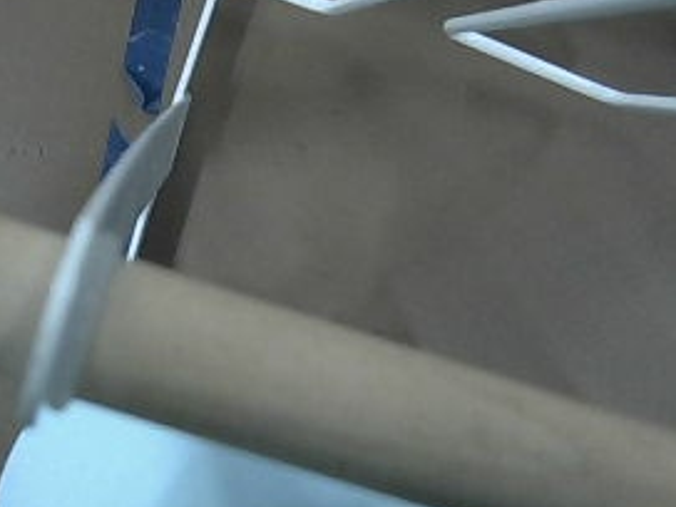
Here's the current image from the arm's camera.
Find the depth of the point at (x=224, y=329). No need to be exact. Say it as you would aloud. ten centimetres
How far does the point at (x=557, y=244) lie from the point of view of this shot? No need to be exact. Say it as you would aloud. twenty-eight centimetres
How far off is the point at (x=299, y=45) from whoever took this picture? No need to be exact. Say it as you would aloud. twenty-six centimetres
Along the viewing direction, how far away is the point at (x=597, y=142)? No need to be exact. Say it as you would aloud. twenty-seven centimetres
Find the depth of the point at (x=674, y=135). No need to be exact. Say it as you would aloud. twenty-seven centimetres
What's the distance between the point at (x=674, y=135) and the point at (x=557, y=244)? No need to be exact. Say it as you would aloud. four centimetres
